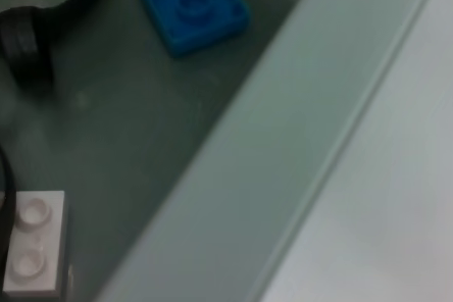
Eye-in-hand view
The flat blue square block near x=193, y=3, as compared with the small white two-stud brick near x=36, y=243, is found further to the right in the image.
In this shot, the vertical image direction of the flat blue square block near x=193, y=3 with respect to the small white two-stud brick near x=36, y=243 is up.
